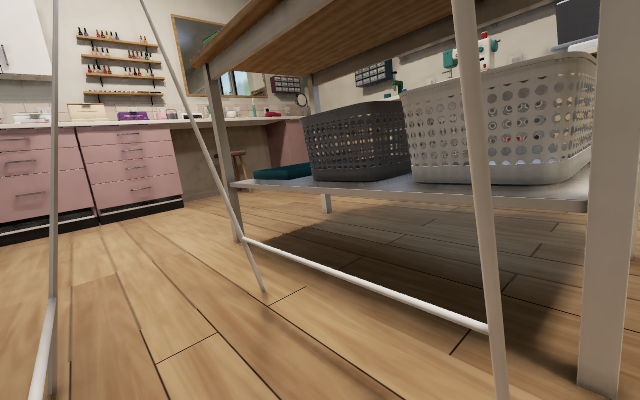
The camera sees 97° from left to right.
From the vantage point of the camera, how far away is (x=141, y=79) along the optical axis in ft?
8.96

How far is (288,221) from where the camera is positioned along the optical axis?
1.70m

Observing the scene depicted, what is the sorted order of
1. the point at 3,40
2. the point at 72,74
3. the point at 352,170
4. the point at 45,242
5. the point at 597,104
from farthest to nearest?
the point at 72,74 > the point at 3,40 > the point at 45,242 > the point at 352,170 > the point at 597,104

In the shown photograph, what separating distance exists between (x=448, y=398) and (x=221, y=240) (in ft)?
4.10

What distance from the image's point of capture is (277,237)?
1406mm

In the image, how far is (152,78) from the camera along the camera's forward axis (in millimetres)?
2744

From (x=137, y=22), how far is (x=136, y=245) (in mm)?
2354

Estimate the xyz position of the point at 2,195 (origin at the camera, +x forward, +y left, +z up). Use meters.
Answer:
(1.875, 2.110, 0.030)

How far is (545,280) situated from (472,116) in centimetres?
75.7

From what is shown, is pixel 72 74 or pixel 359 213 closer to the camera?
pixel 359 213

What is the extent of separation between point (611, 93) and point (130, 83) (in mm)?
3324

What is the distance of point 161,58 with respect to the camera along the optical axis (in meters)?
2.83

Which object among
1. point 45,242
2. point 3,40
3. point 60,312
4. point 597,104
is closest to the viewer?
point 597,104

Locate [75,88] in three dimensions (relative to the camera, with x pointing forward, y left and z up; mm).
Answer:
(2428, 2104, 960)

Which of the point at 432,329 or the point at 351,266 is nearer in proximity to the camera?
the point at 432,329

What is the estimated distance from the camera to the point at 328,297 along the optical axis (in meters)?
0.80

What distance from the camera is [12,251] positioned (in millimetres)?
1764

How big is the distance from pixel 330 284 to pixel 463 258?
0.46 m

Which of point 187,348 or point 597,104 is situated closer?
point 597,104

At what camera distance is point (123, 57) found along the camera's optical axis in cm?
263.2

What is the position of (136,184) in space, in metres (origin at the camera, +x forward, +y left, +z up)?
(2.364, 1.538, 0.130)

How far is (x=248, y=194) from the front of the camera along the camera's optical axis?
3.05 meters

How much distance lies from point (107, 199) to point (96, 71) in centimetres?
118.4
